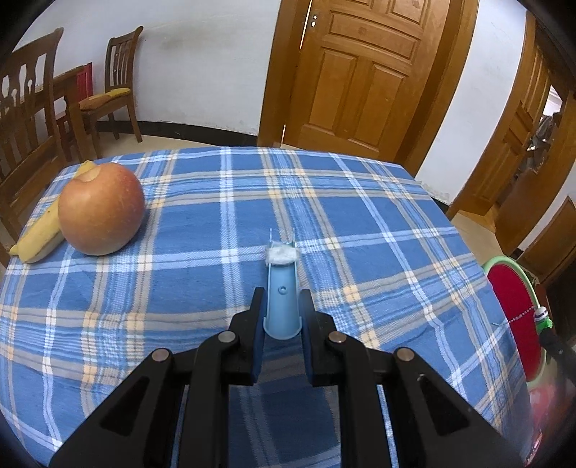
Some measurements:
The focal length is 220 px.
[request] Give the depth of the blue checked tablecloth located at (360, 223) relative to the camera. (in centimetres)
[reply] 20.7 centimetres
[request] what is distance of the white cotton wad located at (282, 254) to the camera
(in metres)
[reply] 0.133 metres
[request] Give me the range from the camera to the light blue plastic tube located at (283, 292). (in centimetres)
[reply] 12.3 centimetres
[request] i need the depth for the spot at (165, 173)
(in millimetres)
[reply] 206 millimetres
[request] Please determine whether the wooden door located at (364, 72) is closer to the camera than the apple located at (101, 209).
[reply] no
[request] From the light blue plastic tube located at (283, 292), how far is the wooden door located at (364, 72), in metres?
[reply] 1.398 metres
